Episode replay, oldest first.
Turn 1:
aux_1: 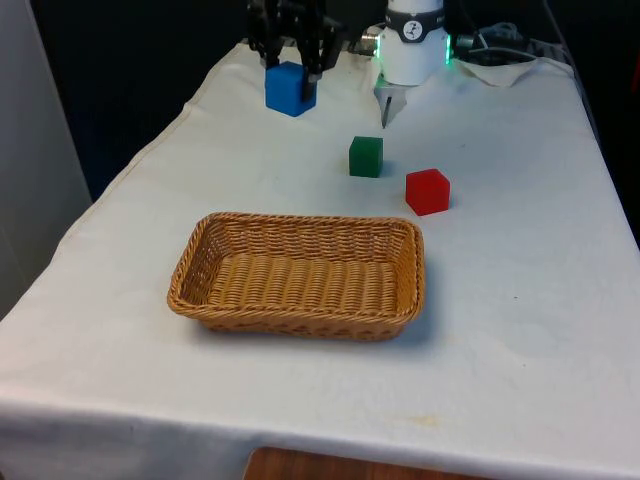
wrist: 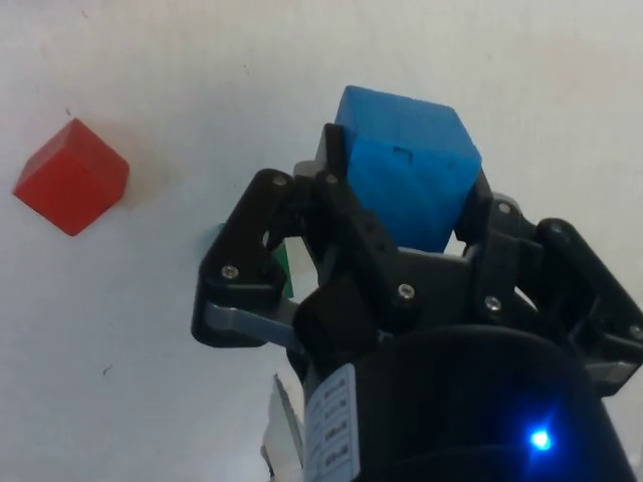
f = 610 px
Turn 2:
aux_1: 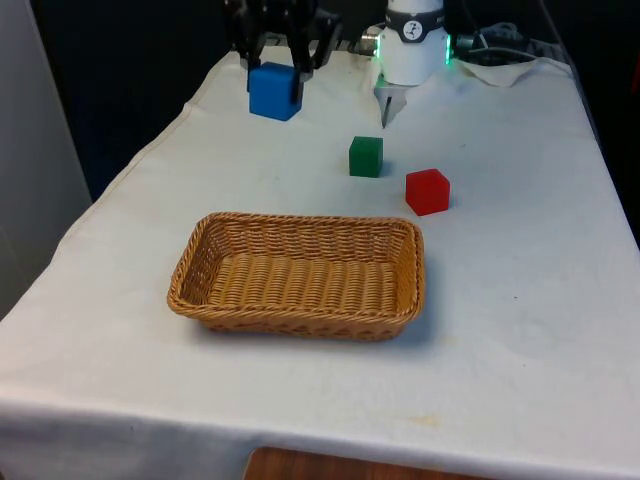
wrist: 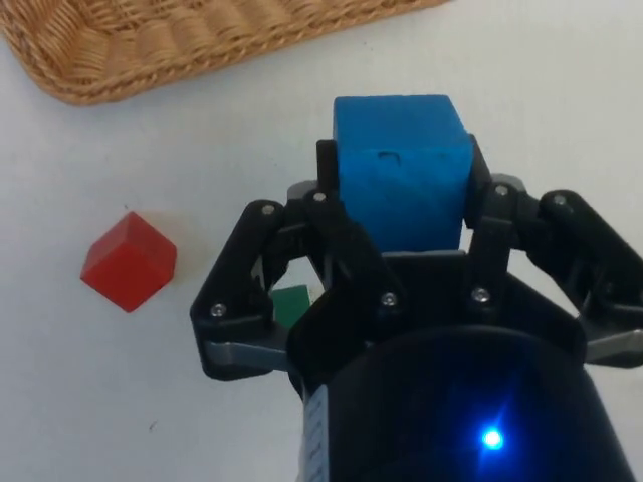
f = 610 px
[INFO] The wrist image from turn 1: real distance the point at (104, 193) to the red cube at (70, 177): 1 inch
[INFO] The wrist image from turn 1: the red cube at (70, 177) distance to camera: 16 inches
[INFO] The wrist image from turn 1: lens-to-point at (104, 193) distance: 16 inches
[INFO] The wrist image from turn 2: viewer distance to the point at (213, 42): 15 inches
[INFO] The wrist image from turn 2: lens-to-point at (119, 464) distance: 25 inches
